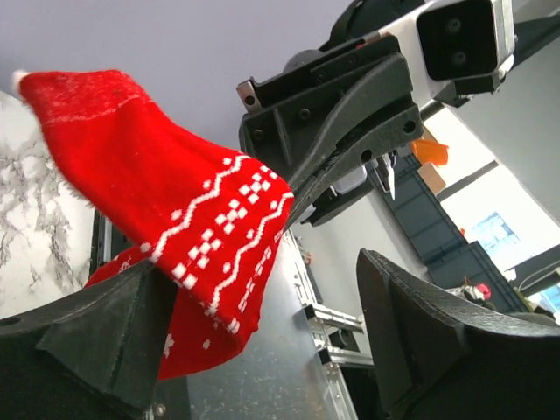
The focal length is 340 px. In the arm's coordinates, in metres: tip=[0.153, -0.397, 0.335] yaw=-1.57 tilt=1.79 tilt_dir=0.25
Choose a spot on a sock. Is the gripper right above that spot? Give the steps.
Sock: pixel (166, 210)
Going straight down, the gripper lands: below the picture
Gap right in the picture ≈ -0.047 m
Gap up in the picture ≈ -0.021 m (as if seen from straight overhead; perspective puts the point's pixel above the landing spot)
Picture right, in the arm's axes = (cos(yaw), sin(yaw)) = (cos(-1.57), sin(-1.57)) = (0.001, -1.000)
Picture up, in the arm's axes = (-sin(yaw), cos(yaw)) = (1.000, 0.001)
Move = gap right * picture right + gap up * picture up = -0.047 * (0.001, -1.000) + (-0.021) * (1.000, 0.001) = (-0.021, 0.047) m
New position = tip + move = (0.153, -0.397) + (-0.021, 0.047) = (0.132, -0.350) m
Length of the move = sqrt((-0.021)^2 + 0.047^2) = 0.051 m
Lined up (within 0.02 m)? 0.051 >= 0.02, so no
